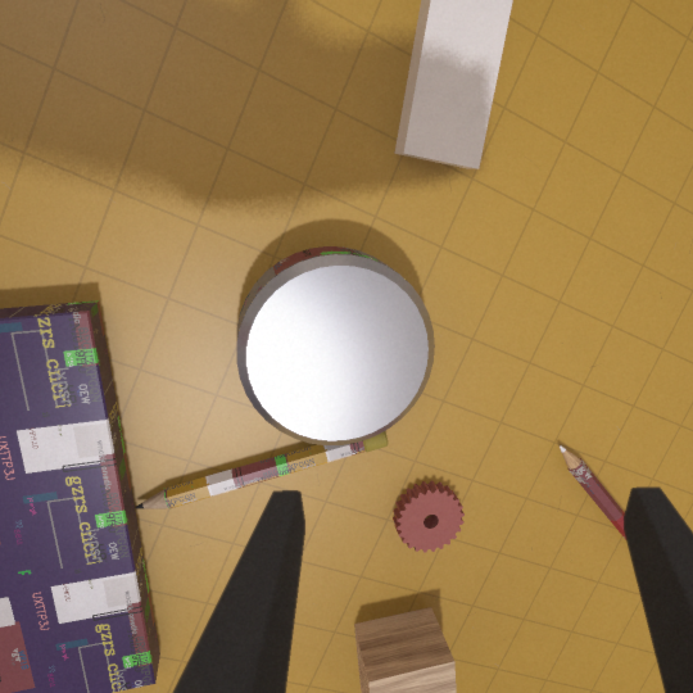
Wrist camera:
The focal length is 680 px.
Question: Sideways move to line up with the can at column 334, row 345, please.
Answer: Seen from the wrist camera, the can at column 334, row 345 is offset from the fingertips by 1.7 in left.

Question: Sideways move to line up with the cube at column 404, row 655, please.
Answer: Seen from the wrist camera, the cube at column 404, row 655 is offset from the fingertips by 0.6 in left.

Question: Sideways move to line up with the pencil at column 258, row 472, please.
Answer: Seen from the wrist camera, the pencil at column 258, row 472 is offset from the fingertips by 3.3 in left.

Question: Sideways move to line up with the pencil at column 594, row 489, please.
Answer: Seen from the wrist camera, the pencil at column 594, row 489 is offset from the fingertips by 3.5 in right.

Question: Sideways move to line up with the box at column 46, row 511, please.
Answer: Seen from the wrist camera, the box at column 46, row 511 is offset from the fingertips by 6.5 in left.

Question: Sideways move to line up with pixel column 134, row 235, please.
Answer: Seen from the wrist camera, pixel column 134, row 235 is offset from the fingertips by 5.0 in left.

